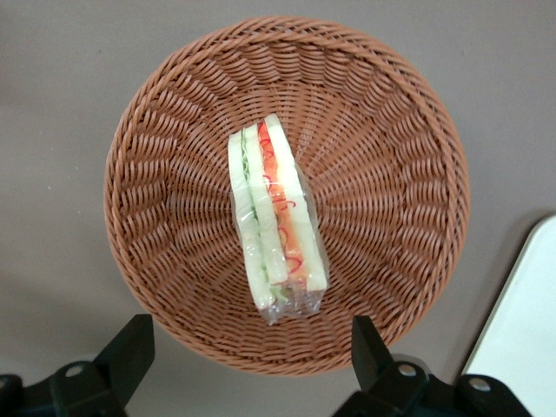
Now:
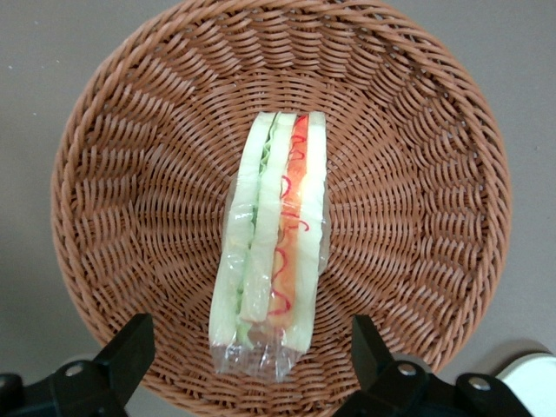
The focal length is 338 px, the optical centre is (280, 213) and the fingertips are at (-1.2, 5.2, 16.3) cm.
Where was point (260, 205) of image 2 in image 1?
[255, 203]
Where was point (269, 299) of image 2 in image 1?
[285, 264]
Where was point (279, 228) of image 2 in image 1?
[275, 213]
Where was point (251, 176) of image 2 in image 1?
[241, 186]
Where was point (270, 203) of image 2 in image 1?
[261, 199]
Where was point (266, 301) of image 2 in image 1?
[283, 266]
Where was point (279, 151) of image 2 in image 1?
[254, 158]
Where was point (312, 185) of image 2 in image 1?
[286, 172]
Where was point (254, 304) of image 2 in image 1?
[275, 271]
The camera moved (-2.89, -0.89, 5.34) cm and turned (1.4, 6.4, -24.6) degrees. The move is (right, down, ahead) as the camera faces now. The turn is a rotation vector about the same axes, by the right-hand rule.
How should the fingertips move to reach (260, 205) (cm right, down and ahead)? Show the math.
Match in image 1: (255, 203)
Lens distortion: small
Corrected for the turn = (255, 203) rotated by (-1.4, -6.4, 24.6) degrees = (223, 193)
Shift in x = 223 - 260 = -37 px
Pixels from centre = 223 - 280 = -57 px
Depth = (focal length × move right - pixels from centre × move ahead) / shift = (338 × (-2.89) - (-57) × 5.34) / (-37) = (-976.82 - (-304.38)) / (-37) = -672.44 / (-37) = 18.2 cm
Right of the camera = (x - centre x) × depth / focal length = (260 - 280) × 18.2 / 338 = -1.1 cm
Down from the camera = (y - centre y) × depth / focal length = (205 - 213) × 18.2 / 338 = -0.4 cm
Offset = (right, down, depth) - fingertips = (-1.1, -0.4, 18.2) - (-1.2, 5.2, 16.3) = (0.1, -5.6, 1.9) cm
Between the fingers? no
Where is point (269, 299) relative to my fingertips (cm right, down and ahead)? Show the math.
Match in image 1: (285, 264)
Lens distortion: small
Corrected for the turn = (285, 264) rotated by (-1.4, -6.4, 24.6) degrees = (224, 262)
Shift in x = 224 - 269 = -45 px
Pixels from centre = 224 - 280 = -56 px
Depth = (focal length × move right - pixels from centre × move ahead) / shift = (338 × (-2.89) - (-56) × 5.34) / (-45) = (-976.82 - (-299.04)) / (-45) = -677.78 / (-45) = 15.1 cm
Right of the camera = (x - centre x) × depth / focal length = (269 - 280) × 15.1 / 338 = -0.5 cm
Down from the camera = (y - centre y) × depth / focal length = (299 - 213) × 15.1 / 338 = 3.8 cm
Offset = (right, down, depth) - fingertips = (-0.5, 3.8, 15.1) - (-1.2, 5.2, 16.3) = (0.7, -1.4, -1.2) cm
Between the fingers? maybe
